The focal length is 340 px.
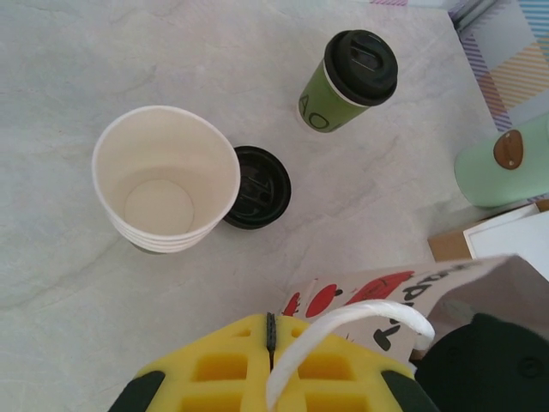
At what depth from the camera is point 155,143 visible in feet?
0.79

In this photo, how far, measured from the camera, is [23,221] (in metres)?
0.31

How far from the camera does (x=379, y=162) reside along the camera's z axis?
48.0 centimetres

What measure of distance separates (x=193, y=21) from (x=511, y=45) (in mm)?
590

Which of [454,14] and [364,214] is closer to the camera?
[364,214]

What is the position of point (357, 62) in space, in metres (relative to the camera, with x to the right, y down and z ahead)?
(0.090, -0.149, 0.344)

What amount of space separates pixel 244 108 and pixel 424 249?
310 millimetres

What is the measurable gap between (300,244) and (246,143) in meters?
0.14

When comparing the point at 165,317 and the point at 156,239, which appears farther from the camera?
the point at 165,317

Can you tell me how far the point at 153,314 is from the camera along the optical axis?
32.5 cm

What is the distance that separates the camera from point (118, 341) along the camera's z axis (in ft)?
1.01

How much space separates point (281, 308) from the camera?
0.37m

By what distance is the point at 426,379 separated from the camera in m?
0.13

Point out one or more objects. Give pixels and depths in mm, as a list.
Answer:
- loose black lid [256,188]: 378 mm

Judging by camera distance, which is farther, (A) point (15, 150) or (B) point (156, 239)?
(A) point (15, 150)

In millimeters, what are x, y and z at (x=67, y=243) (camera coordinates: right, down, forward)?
(-191, 34, 315)

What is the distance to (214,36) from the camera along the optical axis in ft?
1.43

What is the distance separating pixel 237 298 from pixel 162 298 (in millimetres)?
76
